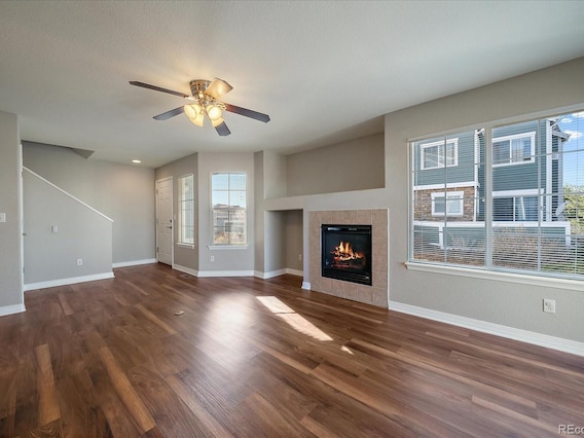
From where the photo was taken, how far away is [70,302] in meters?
3.68

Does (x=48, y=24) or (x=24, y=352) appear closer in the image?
(x=48, y=24)

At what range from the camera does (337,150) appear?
4.79 m

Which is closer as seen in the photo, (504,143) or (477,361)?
(477,361)

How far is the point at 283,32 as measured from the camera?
6.16 feet

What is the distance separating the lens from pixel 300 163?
5412mm

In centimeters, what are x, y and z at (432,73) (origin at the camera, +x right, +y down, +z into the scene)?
(137, -142, 241)

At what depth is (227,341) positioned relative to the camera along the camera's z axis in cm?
248

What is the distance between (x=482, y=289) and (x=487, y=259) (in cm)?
32

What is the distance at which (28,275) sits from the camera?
4.40m

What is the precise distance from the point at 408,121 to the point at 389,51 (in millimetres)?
1282

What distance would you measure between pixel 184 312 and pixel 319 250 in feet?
7.23

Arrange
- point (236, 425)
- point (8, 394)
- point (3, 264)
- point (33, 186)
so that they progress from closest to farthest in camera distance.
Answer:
point (236, 425) → point (8, 394) → point (3, 264) → point (33, 186)

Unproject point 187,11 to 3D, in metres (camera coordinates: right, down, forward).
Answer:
(-0.70, -1.40, 1.70)

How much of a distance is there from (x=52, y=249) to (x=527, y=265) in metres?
7.07

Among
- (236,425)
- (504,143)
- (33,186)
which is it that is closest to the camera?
(236,425)

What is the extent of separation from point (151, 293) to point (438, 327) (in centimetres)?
414

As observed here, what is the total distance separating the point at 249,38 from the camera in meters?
1.94

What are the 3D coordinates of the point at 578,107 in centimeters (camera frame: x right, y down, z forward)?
(259, -101, 220)

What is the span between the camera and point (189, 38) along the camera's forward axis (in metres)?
1.94

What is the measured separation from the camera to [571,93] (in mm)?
2222

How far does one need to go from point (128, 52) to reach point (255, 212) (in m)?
3.56

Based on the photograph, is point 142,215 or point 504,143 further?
point 142,215
